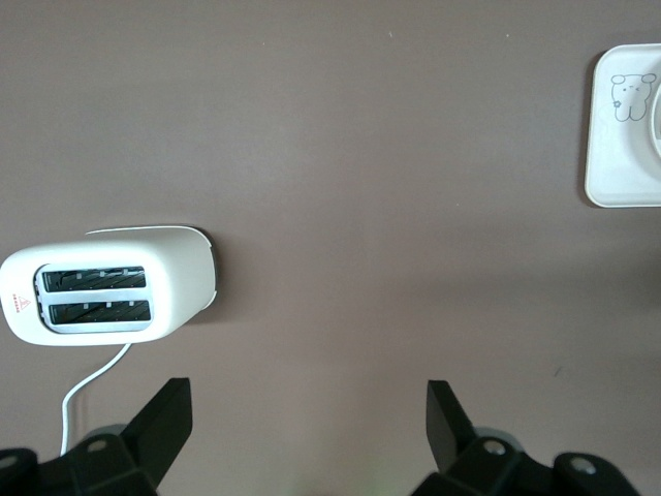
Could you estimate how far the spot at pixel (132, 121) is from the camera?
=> 0.597 m
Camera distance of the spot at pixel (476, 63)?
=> 0.565 m
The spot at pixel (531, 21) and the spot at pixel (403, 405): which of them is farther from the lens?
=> The spot at pixel (403, 405)
